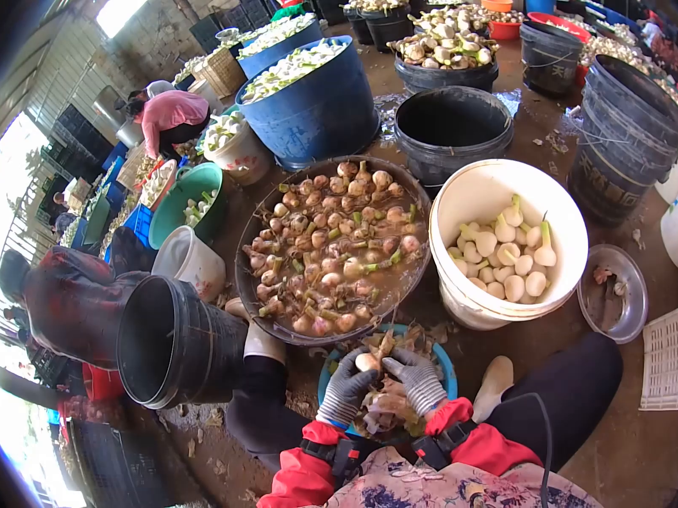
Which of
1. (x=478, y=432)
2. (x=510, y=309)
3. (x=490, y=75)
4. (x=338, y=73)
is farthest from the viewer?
(x=338, y=73)

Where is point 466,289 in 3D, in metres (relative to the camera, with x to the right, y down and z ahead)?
(0.204, 0.056, 0.384)

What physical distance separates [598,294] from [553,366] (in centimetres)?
32.4

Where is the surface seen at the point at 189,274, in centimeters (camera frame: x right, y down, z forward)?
(-57.0, 7.4, 88.0)

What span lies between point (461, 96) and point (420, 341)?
71.6 cm

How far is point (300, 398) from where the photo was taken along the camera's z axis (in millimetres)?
744

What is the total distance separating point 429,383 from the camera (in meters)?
0.370

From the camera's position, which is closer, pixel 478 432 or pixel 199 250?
pixel 478 432

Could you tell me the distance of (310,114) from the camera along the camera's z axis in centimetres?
87.4

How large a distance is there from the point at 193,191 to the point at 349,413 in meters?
1.538

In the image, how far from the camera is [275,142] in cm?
101.8

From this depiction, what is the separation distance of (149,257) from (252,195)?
682 mm

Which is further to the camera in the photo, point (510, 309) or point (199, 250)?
point (199, 250)

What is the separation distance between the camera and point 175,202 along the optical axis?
1.415 m

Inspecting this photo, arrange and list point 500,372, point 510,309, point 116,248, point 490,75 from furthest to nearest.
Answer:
point 116,248
point 490,75
point 500,372
point 510,309

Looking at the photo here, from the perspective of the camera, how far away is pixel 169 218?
1394 millimetres

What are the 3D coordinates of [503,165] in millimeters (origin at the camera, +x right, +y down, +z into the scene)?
(338, -189, 446)

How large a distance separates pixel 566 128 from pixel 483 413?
130.8 cm

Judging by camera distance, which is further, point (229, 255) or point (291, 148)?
point (229, 255)

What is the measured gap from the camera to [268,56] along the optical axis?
1.171 meters

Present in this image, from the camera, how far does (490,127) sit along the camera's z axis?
66.4 cm

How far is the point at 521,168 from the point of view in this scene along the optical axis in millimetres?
425

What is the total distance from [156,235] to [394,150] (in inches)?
54.73
